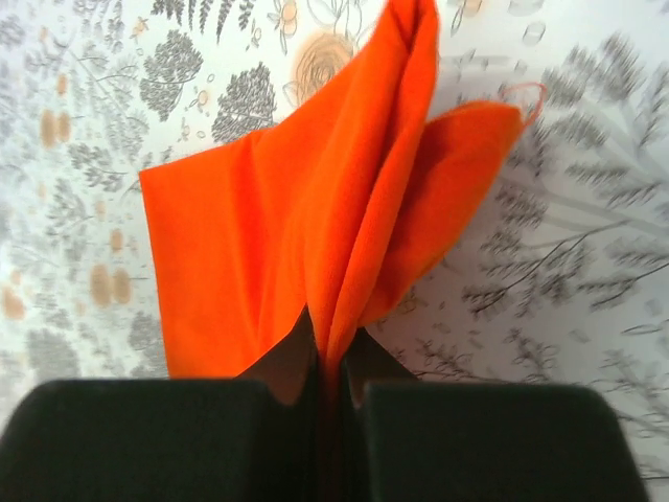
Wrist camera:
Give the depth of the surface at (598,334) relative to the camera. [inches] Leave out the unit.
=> 5.5
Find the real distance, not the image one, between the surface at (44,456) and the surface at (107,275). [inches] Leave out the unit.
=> 14.6
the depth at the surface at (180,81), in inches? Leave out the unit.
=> 10.7
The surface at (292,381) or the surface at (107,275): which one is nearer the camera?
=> surface at (292,381)
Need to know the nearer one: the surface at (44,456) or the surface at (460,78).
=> surface at (44,456)
